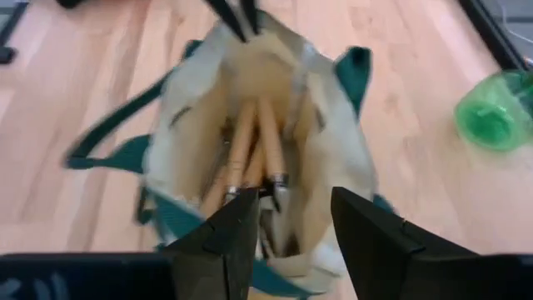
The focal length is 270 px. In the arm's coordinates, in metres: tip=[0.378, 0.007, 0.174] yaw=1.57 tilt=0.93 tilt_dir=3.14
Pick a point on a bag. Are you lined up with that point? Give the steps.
Bag: at (230, 71)
Spot straight below the gripper: (279, 256)
Offset right in the picture ≈ -0.043 m
Offset up in the picture ≈ 0.146 m
Picture right, in the arm's axes = (cos(yaw), sin(yaw)) = (cos(1.57), sin(1.57)) = (0.001, 1.000)
Picture up, in the arm's axes = (-sin(yaw), cos(yaw)) = (-1.000, 0.001)
Move = offset right × picture right + offset up × picture up = -0.043 × (0.001, 1.000) + 0.146 × (-1.000, 0.001) = (-0.146, -0.043) m
New position = tip + move = (0.378, 0.007) + (-0.146, -0.043) = (0.232, -0.036) m
Length of the move = √((-0.146)² + (-0.043)²) = 0.152 m
Lined up (within 0.02 m)? 0.152 ≥ 0.02, so no
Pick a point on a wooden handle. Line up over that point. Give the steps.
Wooden handle: at (272, 149)
Spot straight below the gripper: (279, 256)
Offset right in the picture ≈ -0.004 m
Offset up in the picture ≈ 0.096 m
Picture right, in the arm's axes = (cos(yaw), sin(yaw)) = (cos(1.57), sin(1.57)) = (0.001, 1.000)
Picture up, in the arm's axes = (-sin(yaw), cos(yaw)) = (-1.000, 0.001)
Move = offset right × picture right + offset up × picture up = -0.004 × (0.001, 1.000) + 0.096 × (-1.000, 0.001) = (-0.096, -0.004) m
New position = tip + move = (0.378, 0.007) + (-0.096, -0.004) = (0.282, 0.003) m
Length of the move = √((-0.096)² + (-0.004)²) = 0.096 m
Lined up before moving (within 0.02 m)? 0.096 ≥ 0.02, so no
